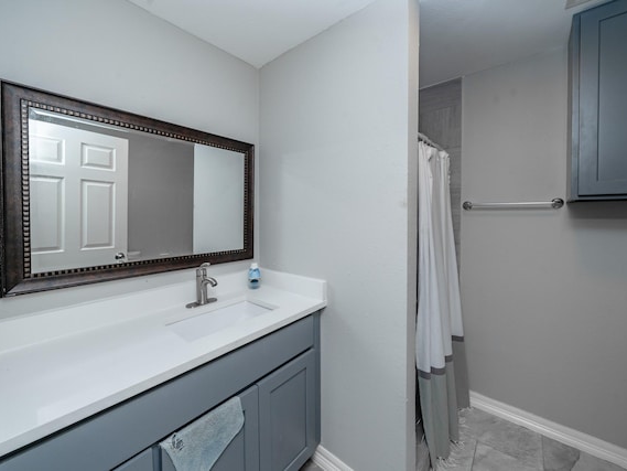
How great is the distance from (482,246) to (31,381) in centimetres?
233

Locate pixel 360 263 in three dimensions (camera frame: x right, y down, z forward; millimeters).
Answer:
(231, 136, 1332)

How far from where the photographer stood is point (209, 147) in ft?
5.01

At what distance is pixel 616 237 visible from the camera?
1.50 meters

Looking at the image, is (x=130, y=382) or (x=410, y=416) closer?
(x=130, y=382)

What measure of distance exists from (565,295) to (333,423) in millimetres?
1543

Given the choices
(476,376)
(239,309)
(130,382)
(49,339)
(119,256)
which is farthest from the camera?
(476,376)

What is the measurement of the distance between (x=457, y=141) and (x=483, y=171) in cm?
28

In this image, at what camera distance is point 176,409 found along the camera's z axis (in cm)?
85

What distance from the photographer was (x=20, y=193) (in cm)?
94

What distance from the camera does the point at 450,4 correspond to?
1.29 m

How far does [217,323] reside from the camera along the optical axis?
1.39 meters

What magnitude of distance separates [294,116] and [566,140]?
1589 mm

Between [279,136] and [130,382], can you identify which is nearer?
[130,382]

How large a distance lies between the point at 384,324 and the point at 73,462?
3.67ft

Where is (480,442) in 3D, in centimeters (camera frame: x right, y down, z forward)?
(98, 122, 162)

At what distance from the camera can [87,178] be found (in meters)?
1.10

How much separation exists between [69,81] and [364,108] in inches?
49.0

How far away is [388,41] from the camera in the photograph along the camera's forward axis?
1.20 m

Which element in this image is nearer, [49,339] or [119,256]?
[49,339]

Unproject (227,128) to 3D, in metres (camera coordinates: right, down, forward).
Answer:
(-0.53, -0.65, 1.63)

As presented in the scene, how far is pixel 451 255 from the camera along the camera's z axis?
1.77 metres

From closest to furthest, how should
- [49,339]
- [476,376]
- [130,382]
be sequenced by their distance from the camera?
[130,382] → [49,339] → [476,376]
